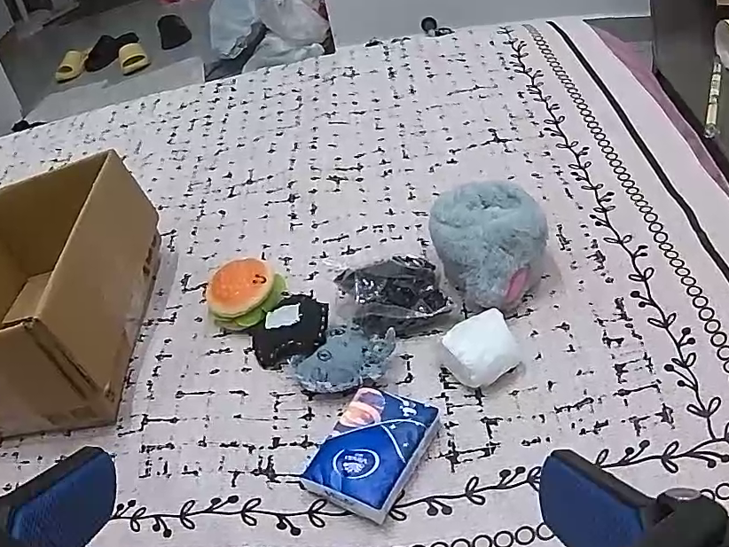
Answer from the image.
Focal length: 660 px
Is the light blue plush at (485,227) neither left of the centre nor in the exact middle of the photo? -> Yes
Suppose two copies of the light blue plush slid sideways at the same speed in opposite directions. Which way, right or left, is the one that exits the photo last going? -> Left
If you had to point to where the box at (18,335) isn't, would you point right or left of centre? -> Right
